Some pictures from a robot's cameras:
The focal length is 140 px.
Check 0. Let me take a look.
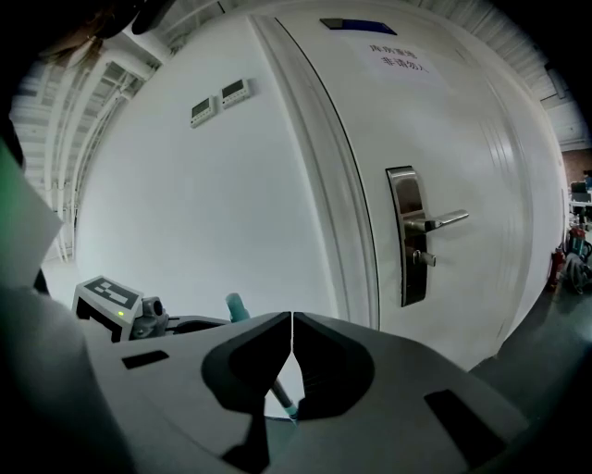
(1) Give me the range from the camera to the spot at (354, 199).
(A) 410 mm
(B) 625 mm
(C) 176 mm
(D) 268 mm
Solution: D
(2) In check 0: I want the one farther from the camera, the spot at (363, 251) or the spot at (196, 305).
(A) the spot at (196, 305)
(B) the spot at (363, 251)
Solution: A
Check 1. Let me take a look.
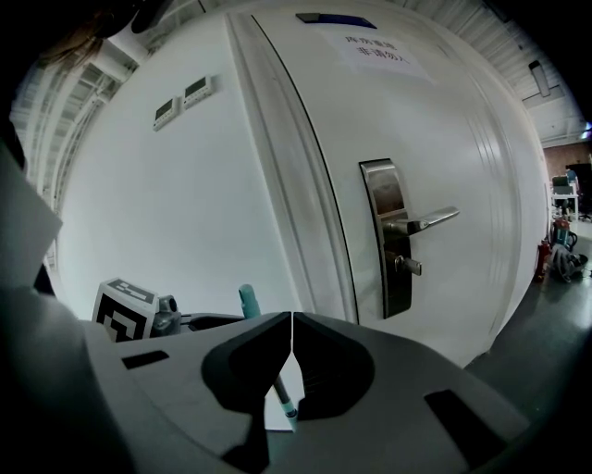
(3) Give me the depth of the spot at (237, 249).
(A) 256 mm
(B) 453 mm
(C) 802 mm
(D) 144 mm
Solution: A
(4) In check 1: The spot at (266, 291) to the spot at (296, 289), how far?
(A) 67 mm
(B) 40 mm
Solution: A
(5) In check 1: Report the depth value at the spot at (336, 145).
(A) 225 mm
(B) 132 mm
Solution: A
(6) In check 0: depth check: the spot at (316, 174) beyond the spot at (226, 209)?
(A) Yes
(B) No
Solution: B
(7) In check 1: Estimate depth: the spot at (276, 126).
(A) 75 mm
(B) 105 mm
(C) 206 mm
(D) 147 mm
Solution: C
